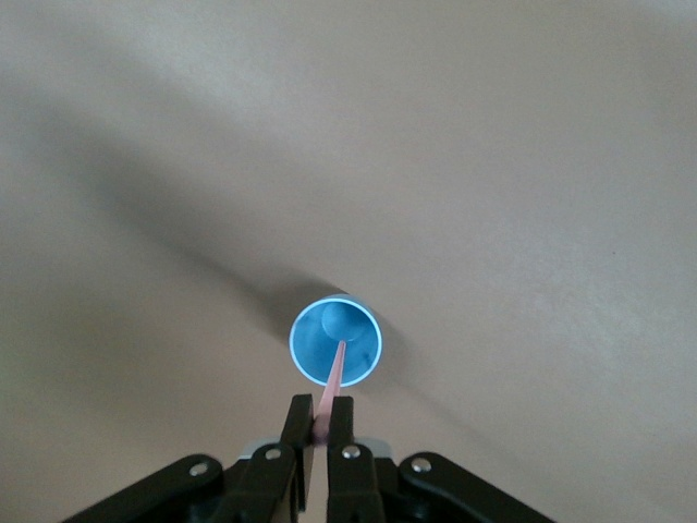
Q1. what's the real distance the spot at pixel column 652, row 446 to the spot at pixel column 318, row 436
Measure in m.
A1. 0.48m

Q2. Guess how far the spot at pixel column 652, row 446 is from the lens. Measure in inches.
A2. 18in

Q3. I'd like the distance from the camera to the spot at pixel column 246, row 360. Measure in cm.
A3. 47cm

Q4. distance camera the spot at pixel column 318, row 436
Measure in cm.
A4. 14cm

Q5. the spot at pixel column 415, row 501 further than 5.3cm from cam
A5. yep

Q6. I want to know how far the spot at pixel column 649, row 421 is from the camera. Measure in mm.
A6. 448mm

